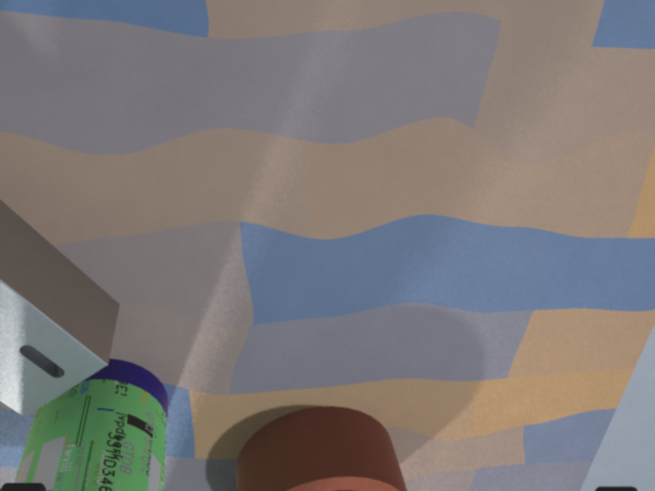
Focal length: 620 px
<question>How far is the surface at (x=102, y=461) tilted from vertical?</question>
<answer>0 deg</answer>
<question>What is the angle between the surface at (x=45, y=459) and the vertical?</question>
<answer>0 deg</answer>
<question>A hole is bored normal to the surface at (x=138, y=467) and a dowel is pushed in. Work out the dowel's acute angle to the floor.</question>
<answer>0 deg</answer>
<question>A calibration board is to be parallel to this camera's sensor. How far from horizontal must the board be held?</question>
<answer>33 deg</answer>
